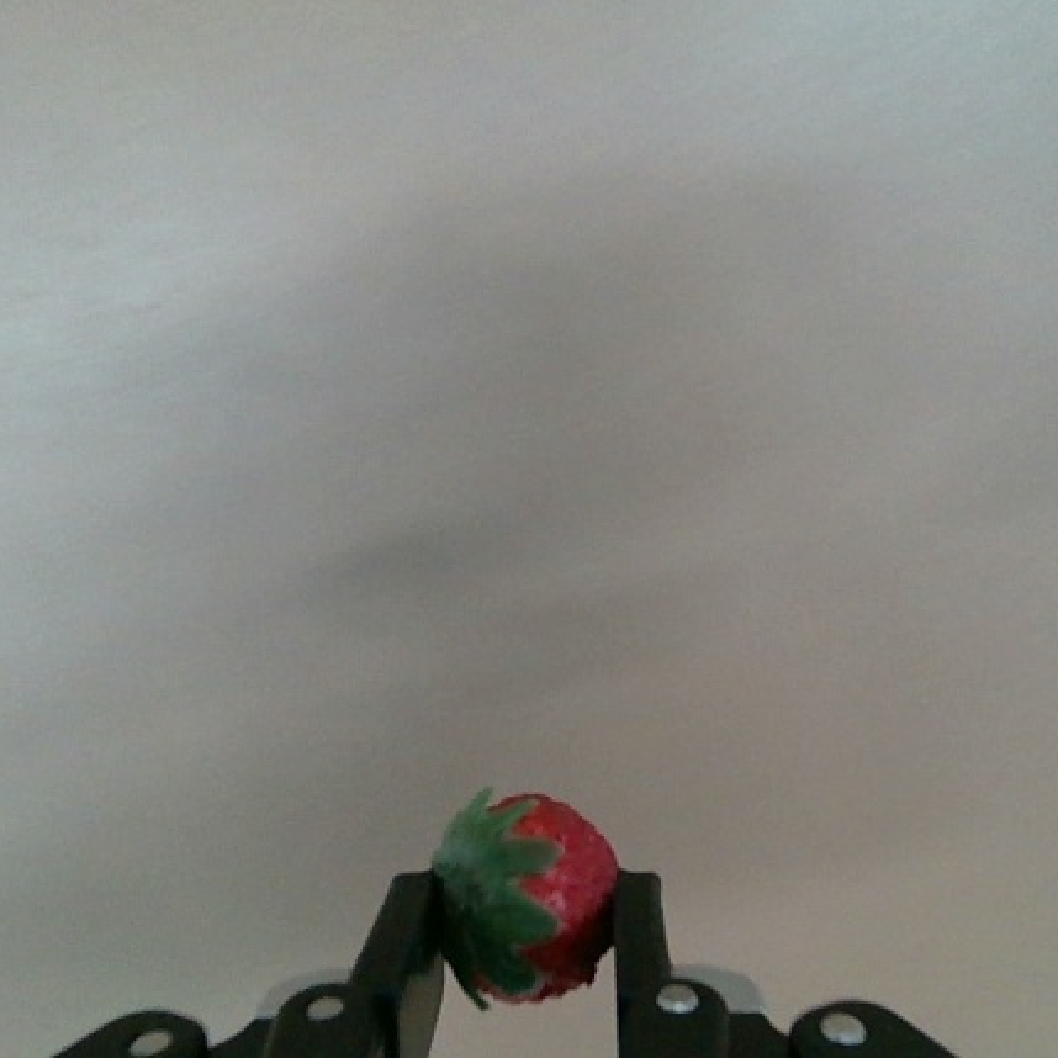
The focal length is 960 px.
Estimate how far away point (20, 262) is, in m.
0.30
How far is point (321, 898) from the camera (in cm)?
40.7
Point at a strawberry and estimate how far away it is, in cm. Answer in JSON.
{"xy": [526, 898], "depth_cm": 14.9}
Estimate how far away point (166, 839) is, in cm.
40.4
